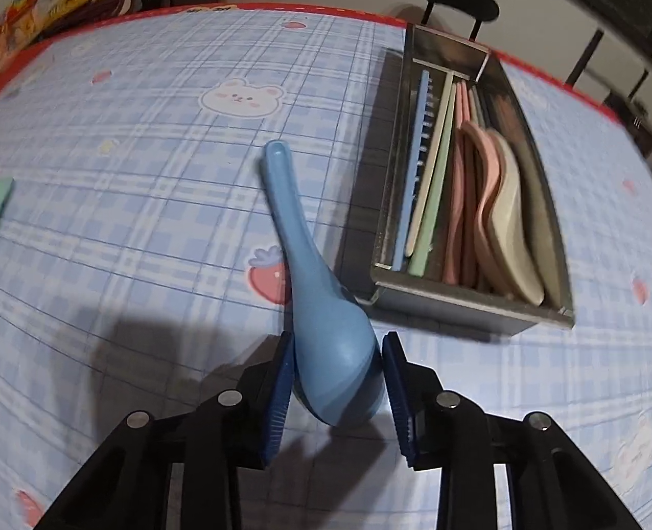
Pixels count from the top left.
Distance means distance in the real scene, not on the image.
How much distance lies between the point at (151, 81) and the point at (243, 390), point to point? 280 millimetres
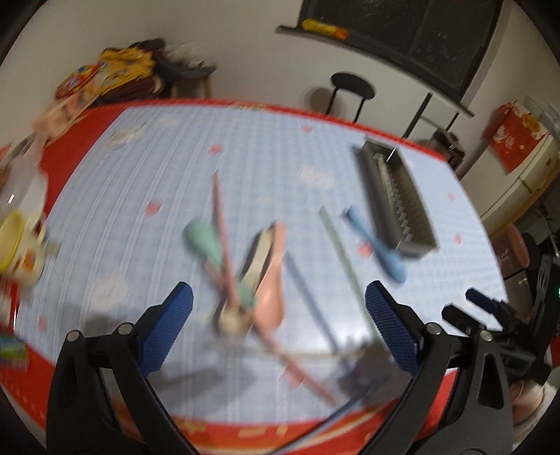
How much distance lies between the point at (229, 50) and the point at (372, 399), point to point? 1406 millimetres
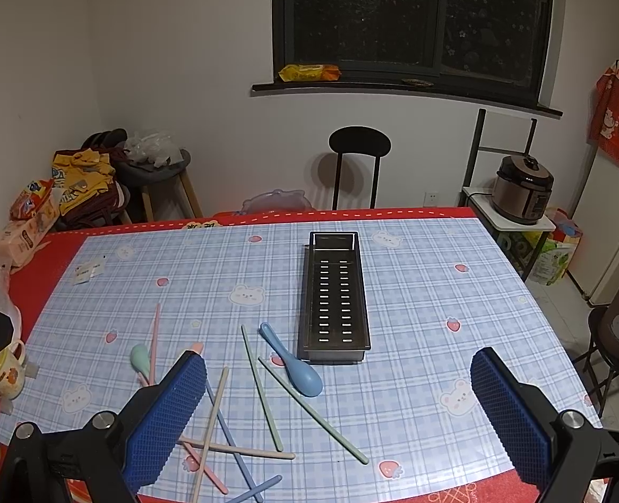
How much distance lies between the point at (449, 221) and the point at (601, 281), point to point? 1418 millimetres
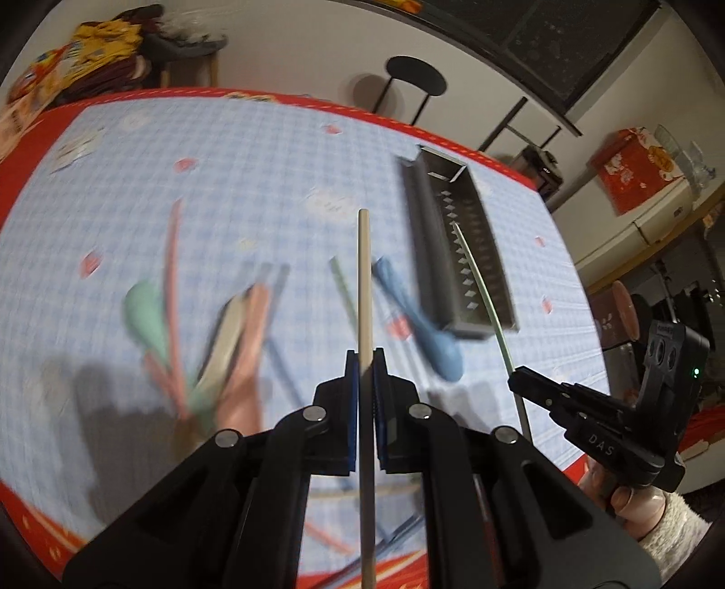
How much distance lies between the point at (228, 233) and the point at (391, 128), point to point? 366 millimetres
